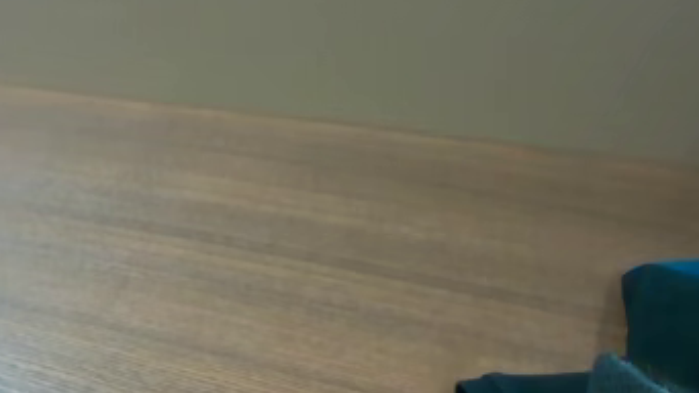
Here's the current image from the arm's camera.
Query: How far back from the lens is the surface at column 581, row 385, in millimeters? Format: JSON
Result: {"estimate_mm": 357}
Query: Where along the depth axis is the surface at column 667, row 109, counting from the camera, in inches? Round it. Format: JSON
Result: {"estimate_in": 23}
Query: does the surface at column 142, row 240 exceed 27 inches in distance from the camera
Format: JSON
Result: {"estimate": false}
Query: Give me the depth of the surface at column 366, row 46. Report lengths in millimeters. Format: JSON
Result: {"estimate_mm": 604}
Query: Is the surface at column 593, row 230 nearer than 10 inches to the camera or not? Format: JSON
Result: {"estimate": false}
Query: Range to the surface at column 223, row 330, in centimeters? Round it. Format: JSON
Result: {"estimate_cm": 39}
